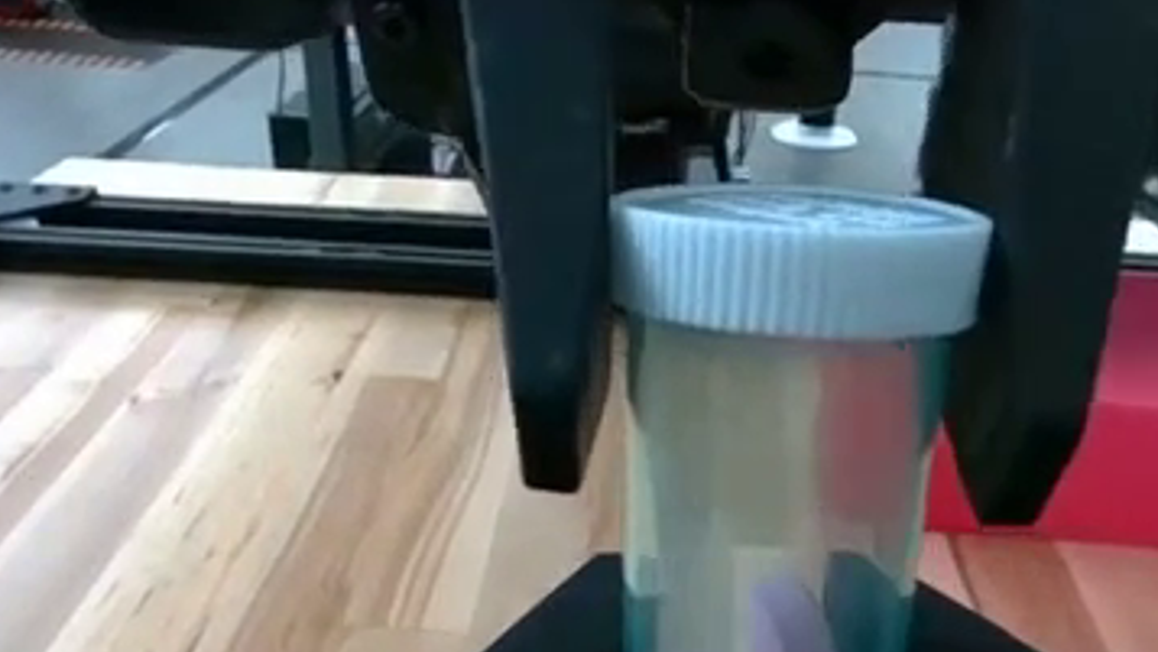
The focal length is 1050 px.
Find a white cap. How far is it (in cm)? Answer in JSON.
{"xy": [750, 257], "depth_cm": 7.3}
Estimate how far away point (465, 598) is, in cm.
37.7
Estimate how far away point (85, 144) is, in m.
3.239
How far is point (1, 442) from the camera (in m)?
0.443
